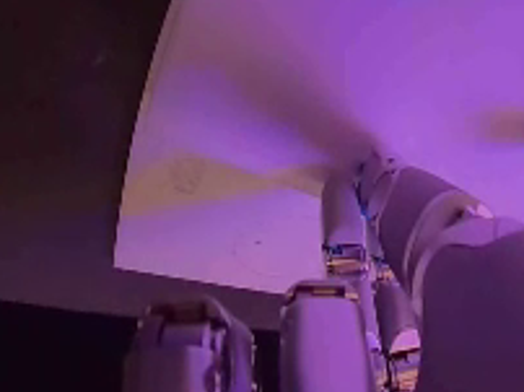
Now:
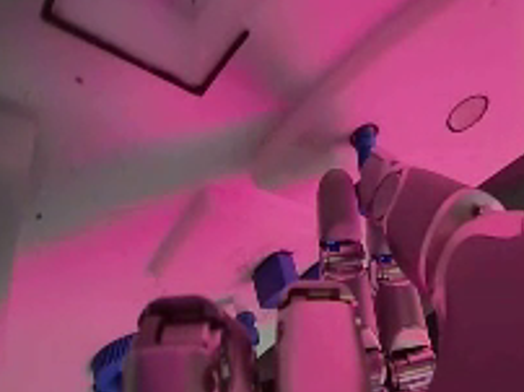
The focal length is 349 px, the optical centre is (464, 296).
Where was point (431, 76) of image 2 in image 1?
out of view
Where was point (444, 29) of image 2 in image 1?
out of view
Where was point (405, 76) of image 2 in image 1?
out of view
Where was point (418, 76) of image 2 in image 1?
out of view
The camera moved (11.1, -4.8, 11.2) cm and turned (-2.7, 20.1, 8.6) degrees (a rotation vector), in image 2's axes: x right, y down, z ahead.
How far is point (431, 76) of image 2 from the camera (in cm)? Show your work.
Same point in image 1: out of view, so can't triangulate
Estimated depth ≈ 12.2 cm
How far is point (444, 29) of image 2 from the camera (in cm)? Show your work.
Same point in image 1: out of view, so can't triangulate
Estimated depth ≈ 10.6 cm
